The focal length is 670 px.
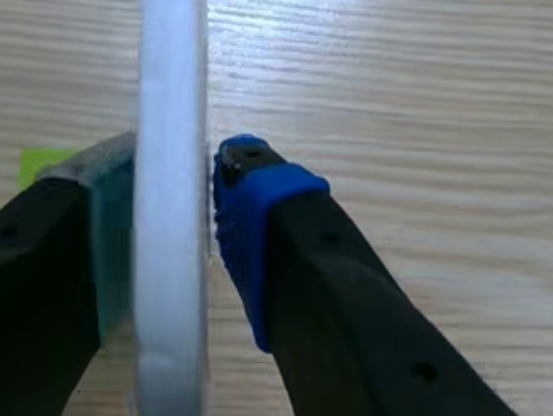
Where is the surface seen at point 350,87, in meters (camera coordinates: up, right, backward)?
(0.031, 0.019, -0.168)

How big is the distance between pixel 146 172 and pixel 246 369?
8.7 cm

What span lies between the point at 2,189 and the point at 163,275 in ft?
0.296

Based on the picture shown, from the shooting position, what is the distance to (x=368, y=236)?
166mm

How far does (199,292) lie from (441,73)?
0.114 metres

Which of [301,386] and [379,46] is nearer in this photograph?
[301,386]

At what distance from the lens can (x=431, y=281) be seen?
16.7cm

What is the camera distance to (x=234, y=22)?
0.165m

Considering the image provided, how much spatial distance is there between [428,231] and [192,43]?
0.320 feet

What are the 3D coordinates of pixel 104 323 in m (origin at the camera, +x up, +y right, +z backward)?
(-0.019, -0.029, -0.113)

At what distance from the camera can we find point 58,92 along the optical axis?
158 mm

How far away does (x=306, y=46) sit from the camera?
0.168 m

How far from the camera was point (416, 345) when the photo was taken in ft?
0.230

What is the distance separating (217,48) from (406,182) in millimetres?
58

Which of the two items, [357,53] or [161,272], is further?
[357,53]

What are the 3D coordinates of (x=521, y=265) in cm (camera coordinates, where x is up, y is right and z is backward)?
(-1.4, 6.1, -17.1)

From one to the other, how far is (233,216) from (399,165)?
7.1 centimetres

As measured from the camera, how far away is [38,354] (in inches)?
3.46

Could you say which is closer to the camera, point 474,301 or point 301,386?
point 301,386

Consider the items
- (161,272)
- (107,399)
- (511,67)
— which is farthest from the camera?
(511,67)

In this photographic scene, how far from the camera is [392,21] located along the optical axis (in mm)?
172

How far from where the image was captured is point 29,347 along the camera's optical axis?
0.085 m

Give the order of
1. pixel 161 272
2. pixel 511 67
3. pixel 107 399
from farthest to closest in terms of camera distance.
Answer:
1. pixel 511 67
2. pixel 107 399
3. pixel 161 272
